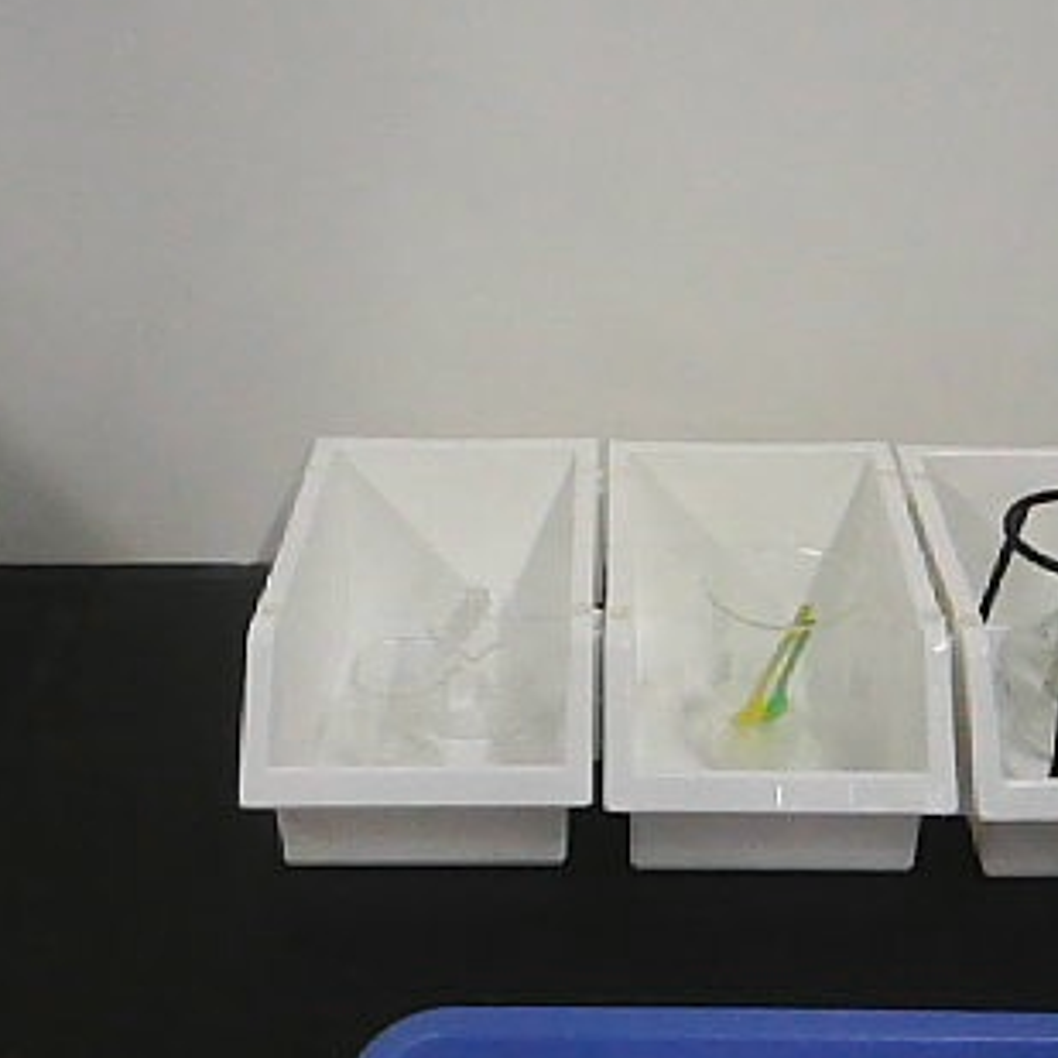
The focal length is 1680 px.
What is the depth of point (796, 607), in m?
0.927
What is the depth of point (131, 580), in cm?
101.1
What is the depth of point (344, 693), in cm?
88.9
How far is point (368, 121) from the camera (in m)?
0.905
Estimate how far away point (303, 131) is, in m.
0.907
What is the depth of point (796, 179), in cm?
92.0
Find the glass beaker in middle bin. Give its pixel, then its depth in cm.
(768, 614), 92.7 cm
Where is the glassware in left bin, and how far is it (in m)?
(419, 696), 0.863 m
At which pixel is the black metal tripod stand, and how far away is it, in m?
(1015, 522), 0.906 m
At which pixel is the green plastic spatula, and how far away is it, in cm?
(775, 696), 83.7 cm
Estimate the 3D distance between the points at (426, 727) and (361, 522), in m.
0.134
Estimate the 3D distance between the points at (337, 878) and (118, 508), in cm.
32.6
